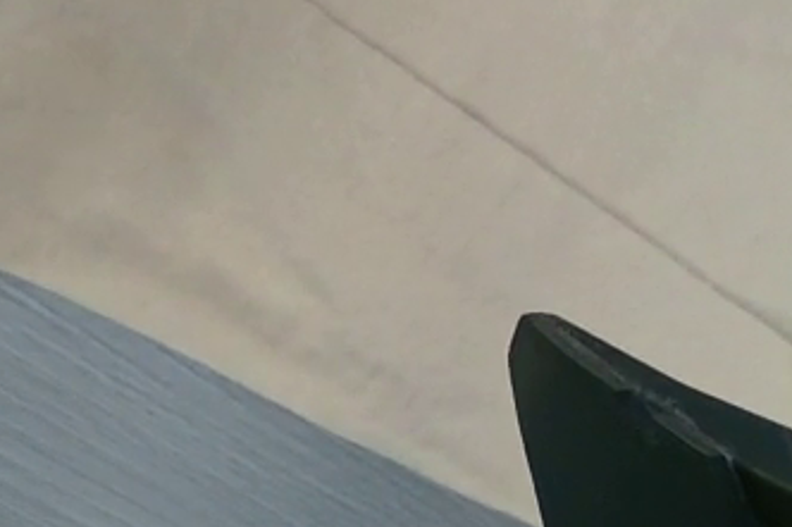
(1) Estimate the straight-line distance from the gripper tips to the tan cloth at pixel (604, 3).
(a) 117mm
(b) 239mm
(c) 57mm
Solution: b
